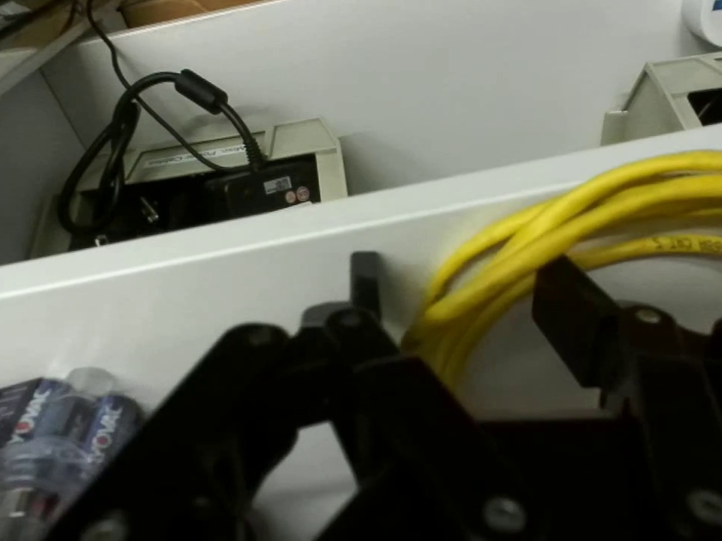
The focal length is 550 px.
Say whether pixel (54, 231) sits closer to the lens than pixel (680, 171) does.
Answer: no
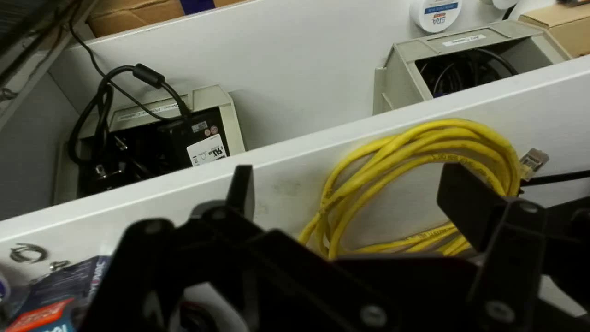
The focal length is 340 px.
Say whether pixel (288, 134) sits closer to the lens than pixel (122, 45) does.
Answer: no
